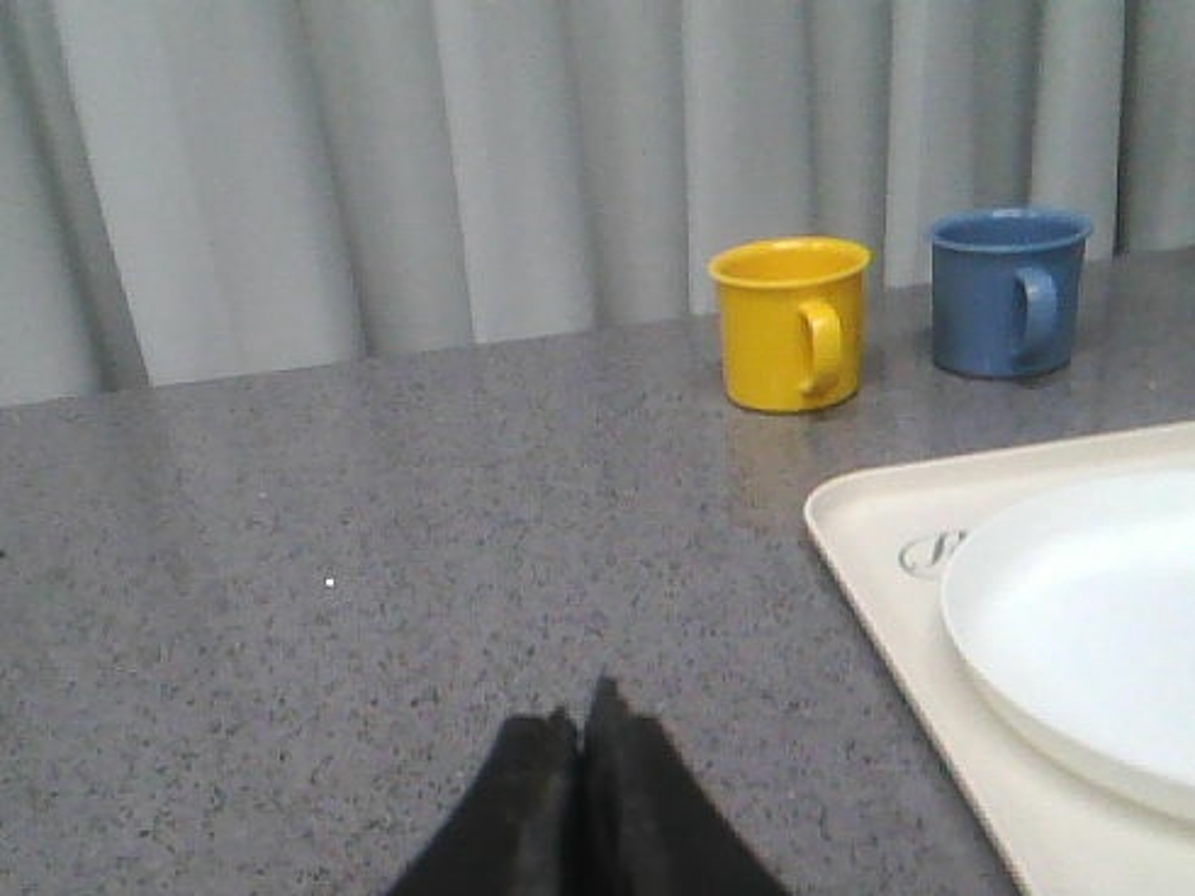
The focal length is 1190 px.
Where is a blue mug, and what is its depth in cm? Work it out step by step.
Location: (1011, 293)
Edges: (933, 289), (1076, 297)
Span in pixels = √((1076 - 933)² + (297 - 289)²) = 143 px
Actual span ≈ 6.5 cm
Depth = focal length · actual span / span in pixels = 1190 · 6.5 / 143 = 54.1 cm
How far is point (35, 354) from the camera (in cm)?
70.2
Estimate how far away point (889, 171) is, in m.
0.71
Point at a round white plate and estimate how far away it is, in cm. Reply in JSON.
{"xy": [1169, 622], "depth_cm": 38.1}
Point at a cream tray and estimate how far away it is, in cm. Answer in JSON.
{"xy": [1023, 853], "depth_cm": 28.8}
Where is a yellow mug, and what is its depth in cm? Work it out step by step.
Location: (792, 325)
Edges: (721, 325), (865, 325)
Span in pixels = 865 - 721 = 144 px
Actual span ≈ 6.7 cm
Depth = focal length · actual span / span in pixels = 1190 · 6.7 / 144 = 55.4 cm
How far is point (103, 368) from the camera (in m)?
0.72
